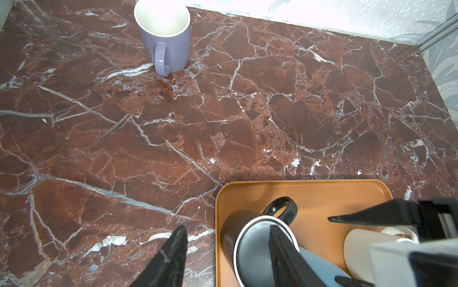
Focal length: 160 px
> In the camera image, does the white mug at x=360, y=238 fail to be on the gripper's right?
no
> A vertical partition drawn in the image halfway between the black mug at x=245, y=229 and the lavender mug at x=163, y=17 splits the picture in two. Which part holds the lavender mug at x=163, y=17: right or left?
left
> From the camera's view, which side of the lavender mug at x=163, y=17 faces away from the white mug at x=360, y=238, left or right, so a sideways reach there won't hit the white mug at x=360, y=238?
left
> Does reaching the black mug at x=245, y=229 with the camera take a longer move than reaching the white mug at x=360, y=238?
no
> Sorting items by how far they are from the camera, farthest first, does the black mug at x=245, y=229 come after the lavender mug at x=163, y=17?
yes
